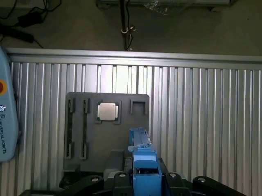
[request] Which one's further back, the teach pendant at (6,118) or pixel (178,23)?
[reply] Pixel (178,23)
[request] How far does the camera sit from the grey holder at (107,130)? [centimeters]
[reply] 39.6cm
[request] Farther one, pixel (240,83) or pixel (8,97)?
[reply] Pixel (240,83)
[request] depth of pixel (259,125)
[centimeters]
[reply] 41.6cm
